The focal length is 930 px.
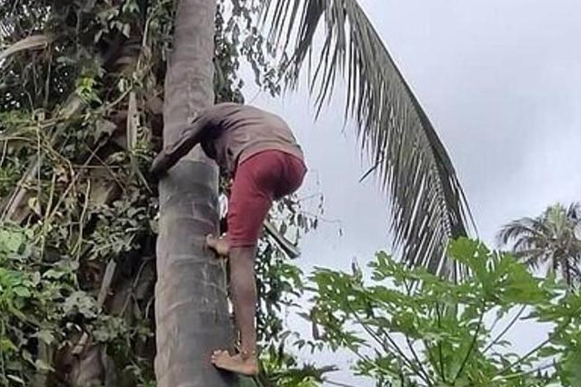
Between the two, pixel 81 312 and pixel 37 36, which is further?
pixel 37 36

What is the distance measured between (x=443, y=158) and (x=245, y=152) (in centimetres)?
253

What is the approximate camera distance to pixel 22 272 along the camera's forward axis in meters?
3.46

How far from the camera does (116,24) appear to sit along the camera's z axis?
4.52m

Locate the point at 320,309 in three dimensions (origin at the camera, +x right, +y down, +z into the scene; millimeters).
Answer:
(120, 471, 3798)

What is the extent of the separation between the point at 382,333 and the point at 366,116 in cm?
229

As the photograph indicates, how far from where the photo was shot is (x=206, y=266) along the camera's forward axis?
136 inches

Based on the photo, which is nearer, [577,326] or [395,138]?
[577,326]

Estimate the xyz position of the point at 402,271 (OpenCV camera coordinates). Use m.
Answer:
(0.42, 0.29, 3.55)

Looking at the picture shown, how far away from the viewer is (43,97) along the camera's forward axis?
4.52 meters

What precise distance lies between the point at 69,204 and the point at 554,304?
205cm

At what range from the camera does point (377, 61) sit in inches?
225

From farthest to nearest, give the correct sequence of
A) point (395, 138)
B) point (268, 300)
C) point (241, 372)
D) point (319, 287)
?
point (395, 138) > point (268, 300) > point (319, 287) > point (241, 372)

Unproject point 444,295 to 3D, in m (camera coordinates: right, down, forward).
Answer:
(0.56, 0.37, 3.45)

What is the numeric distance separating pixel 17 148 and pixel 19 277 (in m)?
1.13

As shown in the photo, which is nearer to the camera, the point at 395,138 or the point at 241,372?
the point at 241,372

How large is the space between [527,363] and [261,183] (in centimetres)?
120

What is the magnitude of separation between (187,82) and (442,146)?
210 cm

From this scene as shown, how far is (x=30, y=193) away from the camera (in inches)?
161

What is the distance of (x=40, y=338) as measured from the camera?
11.1ft

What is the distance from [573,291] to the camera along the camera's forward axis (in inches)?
140

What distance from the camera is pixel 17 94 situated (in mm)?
4605

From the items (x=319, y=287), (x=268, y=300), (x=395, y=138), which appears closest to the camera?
(x=319, y=287)
